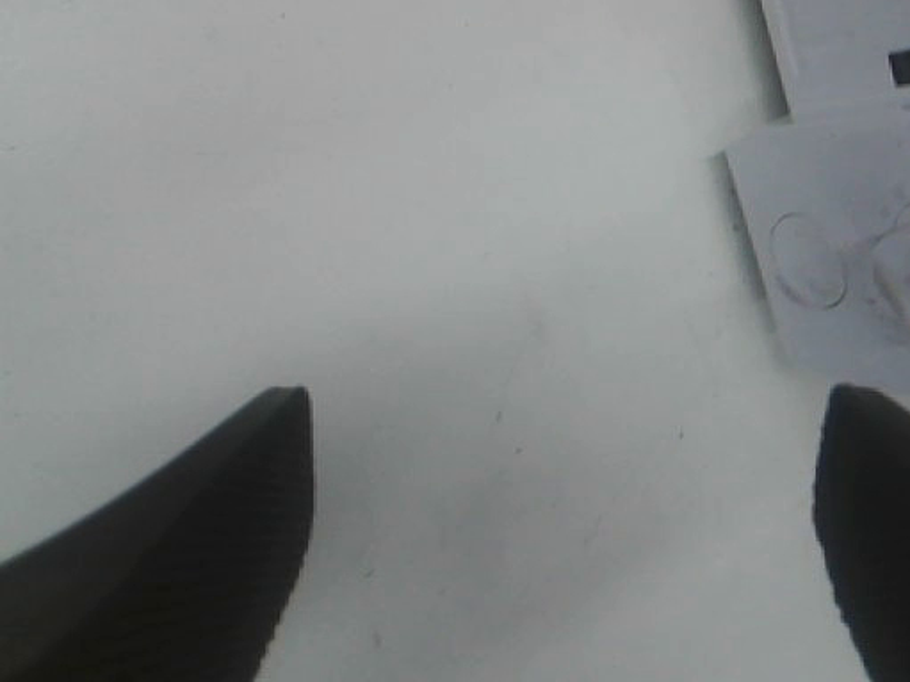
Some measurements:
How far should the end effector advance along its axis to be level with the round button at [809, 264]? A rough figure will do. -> Roughly 7 inches ahead of the tips.
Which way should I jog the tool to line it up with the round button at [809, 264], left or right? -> Right for the round button at [809, 264].
